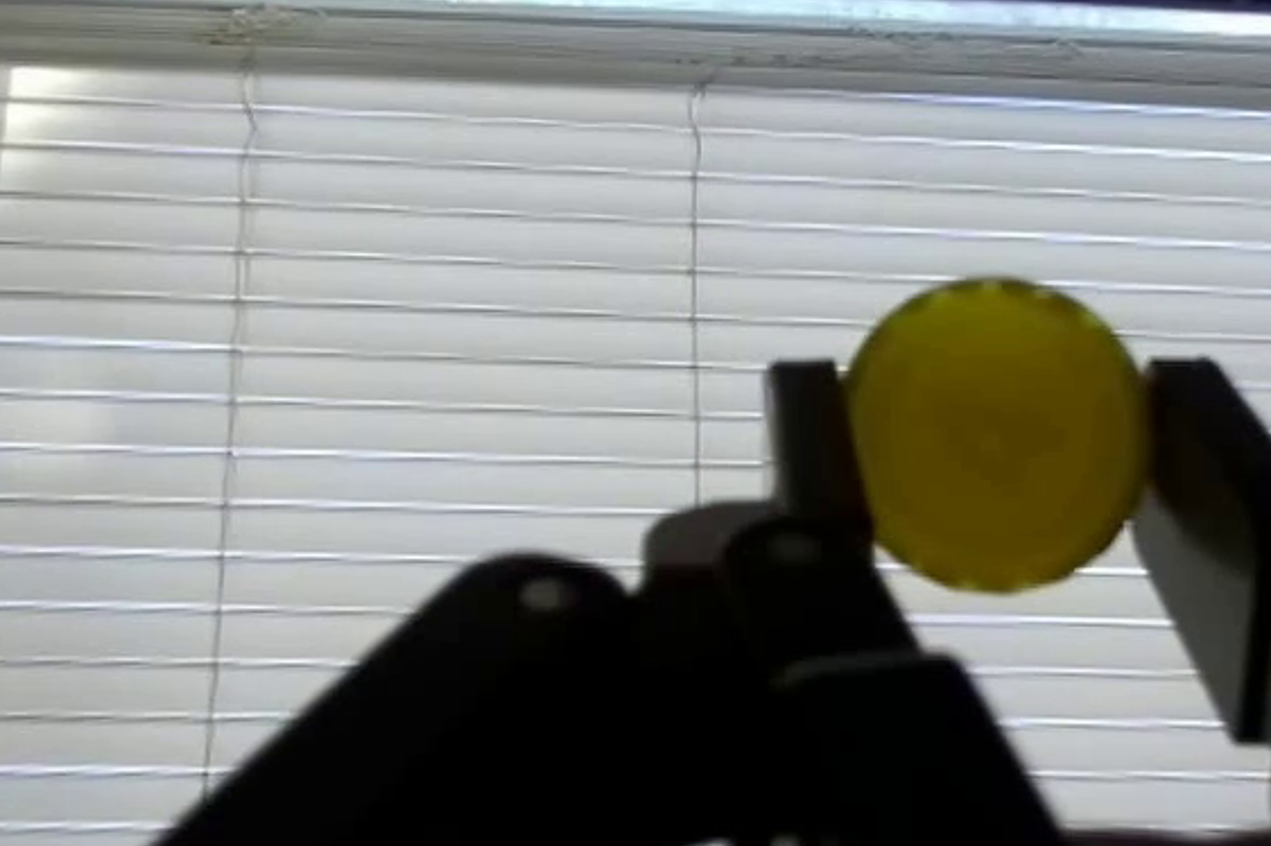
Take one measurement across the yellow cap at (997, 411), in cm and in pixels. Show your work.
Real span ≈ 2.8 cm
Edge pixels: (975, 281), (1029, 587)
Span in pixels = √((1029 − 975)² + (587 − 281)²) = 311 px
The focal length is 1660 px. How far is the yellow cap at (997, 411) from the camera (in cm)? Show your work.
Depth = focal length × real span ÷ span in pixels = 1660 × 2.8 ÷ 311 = 14.9 cm
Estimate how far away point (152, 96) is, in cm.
71.1
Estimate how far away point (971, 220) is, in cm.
74.0
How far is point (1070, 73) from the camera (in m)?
0.753
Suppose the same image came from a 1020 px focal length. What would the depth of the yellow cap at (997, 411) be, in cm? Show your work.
Depth = focal length × real span ÷ span in pixels = 1020 × 2.8 ÷ 311 = 9.2 cm
